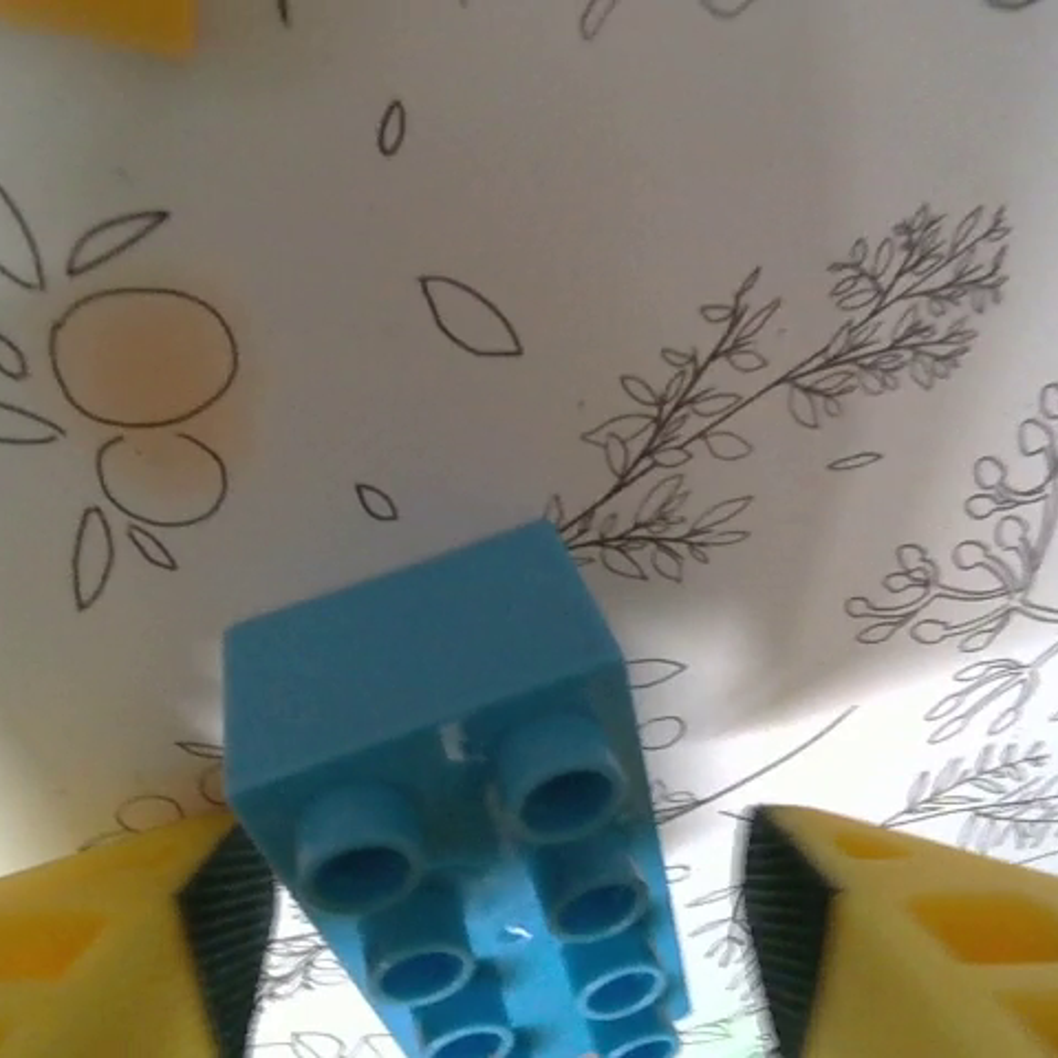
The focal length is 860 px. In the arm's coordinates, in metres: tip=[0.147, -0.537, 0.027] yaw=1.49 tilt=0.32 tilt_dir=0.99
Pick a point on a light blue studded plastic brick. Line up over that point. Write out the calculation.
Light blue studded plastic brick: pixel (439, 730)
Where the gripper would land: (504, 844)
Error right in the picture ~ -0.009 m
Error up in the picture ~ 0.033 m
Picture right, in the arm's axes = (cos(yaw), sin(yaw)) = (cos(1.49), sin(1.49)) = (0.081, 0.997)
Picture up, in the arm's axes = (-sin(yaw), cos(yaw)) = (-0.997, 0.081)
Move = error right * picture right + error up * picture up = -0.009 * (0.081, 0.997) + 0.033 * (-0.997, 0.081) = (-0.034, -0.006) m
Goal = tip + move = (0.147, -0.537) + (-0.034, -0.006) = (0.113, -0.543) m
Distance to move = sqrt((-0.034)**2 + (-0.006)**2) = 0.035 m
Lined up before the move (within 0.02 m)? 0.035 >= 0.02, so no
